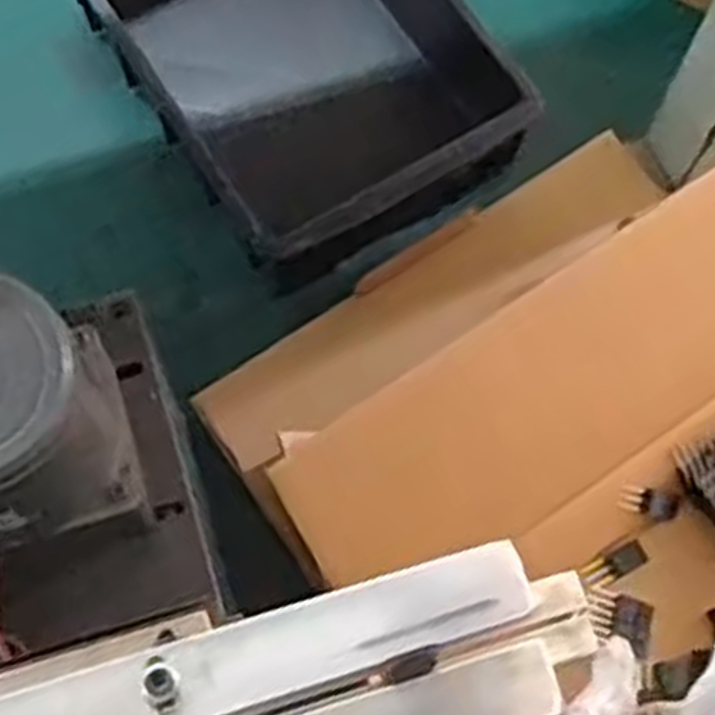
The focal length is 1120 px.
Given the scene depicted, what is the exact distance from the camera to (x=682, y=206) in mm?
645

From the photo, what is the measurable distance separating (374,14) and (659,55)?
0.214m

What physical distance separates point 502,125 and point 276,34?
18.8 centimetres

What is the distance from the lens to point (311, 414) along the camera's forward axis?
27.53 inches

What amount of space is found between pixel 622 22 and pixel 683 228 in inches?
9.37

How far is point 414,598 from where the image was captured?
1.136 ft

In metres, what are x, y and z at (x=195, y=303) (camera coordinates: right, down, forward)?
(-0.103, -0.035, 0.715)

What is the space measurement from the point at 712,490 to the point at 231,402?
29.1cm

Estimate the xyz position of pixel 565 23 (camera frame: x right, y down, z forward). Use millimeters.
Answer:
(153, -246, 815)

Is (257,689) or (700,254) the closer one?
(257,689)

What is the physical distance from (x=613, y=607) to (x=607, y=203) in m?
0.261

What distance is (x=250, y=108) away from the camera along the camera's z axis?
756mm

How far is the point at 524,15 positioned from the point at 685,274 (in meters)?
0.268

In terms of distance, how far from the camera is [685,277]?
0.653 metres

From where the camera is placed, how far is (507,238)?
2.378ft

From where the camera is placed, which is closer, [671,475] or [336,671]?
[336,671]

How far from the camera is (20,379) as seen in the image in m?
0.372

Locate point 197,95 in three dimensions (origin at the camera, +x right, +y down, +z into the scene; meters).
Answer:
(-0.108, -0.177, 0.750)

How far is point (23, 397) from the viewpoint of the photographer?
37.1cm

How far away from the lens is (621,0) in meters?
0.810
